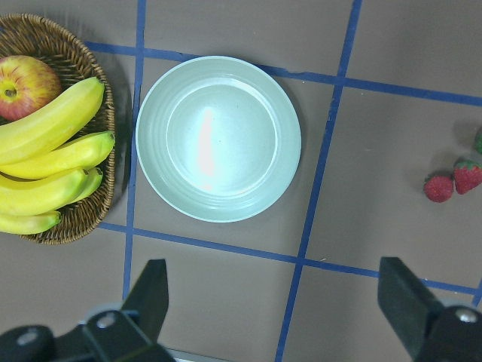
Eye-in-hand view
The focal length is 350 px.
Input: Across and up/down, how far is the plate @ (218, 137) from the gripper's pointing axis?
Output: Shift 52mm left and 33mm up.
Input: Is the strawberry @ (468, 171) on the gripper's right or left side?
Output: Right for the strawberry @ (468, 171).
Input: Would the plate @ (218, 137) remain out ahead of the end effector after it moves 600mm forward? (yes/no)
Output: no
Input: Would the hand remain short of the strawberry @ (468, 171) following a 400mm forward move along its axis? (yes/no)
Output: no
